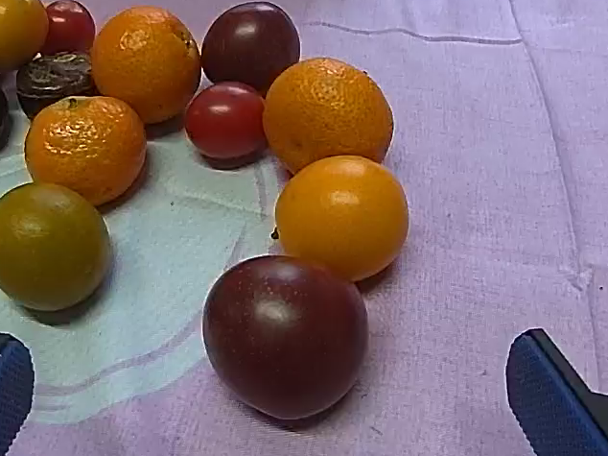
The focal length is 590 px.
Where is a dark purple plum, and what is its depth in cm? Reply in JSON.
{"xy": [285, 336], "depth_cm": 13.1}
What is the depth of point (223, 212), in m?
0.201
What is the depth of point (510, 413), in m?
0.142
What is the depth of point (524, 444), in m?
0.135
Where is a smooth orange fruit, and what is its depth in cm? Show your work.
Pixel: (342, 219)
Edges: (285, 186), (404, 241)
Apparent span = √((404 - 285)² + (241 - 186)²) = 131 px
Real span ≈ 3.8 cm
Depth = focal length · real span / apparent span = 590 · 3.8 / 131 = 17.1 cm
